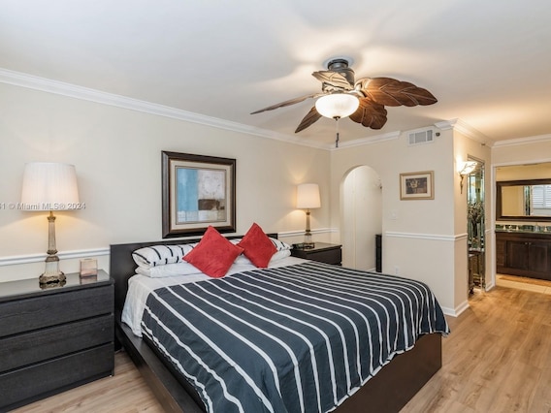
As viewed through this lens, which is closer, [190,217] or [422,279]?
[190,217]

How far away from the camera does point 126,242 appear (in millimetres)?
2966

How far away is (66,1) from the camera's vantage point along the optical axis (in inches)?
60.6

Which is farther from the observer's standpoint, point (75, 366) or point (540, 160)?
point (540, 160)

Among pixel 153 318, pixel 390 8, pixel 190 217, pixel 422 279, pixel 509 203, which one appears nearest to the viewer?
pixel 390 8

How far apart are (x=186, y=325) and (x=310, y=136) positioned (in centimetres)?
340

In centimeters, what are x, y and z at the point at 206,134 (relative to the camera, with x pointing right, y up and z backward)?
(-83, 86, -356)

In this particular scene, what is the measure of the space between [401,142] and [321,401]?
3.67m

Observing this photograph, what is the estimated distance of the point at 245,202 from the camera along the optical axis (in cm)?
394

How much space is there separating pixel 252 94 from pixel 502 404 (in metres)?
3.13

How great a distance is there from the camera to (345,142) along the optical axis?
4.88 m

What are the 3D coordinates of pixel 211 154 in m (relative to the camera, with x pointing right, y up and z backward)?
(-0.77, 0.62, -3.59)

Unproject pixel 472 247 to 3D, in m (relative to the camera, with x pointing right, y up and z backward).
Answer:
(3.11, -0.65, -4.76)

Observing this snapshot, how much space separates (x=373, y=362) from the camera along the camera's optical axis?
180cm

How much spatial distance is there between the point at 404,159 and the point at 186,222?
9.99 feet

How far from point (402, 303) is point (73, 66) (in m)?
2.99

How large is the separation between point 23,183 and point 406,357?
3078 millimetres

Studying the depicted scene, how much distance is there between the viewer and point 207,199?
3.52 metres

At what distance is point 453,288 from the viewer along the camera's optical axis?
378 centimetres

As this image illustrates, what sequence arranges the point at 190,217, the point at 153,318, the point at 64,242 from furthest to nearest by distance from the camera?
the point at 190,217 > the point at 64,242 > the point at 153,318

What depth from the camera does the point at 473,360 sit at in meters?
2.71

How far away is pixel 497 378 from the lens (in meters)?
2.43
